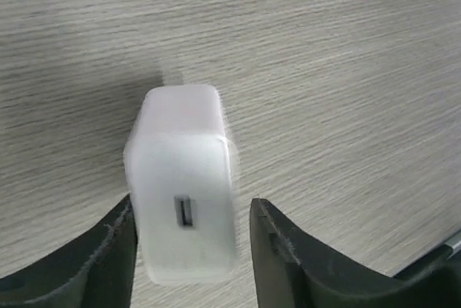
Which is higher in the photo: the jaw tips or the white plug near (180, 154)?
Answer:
the white plug near (180, 154)
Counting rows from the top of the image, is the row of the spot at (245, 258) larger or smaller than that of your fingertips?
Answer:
larger
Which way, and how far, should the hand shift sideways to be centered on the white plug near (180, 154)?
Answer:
0.4 cm left
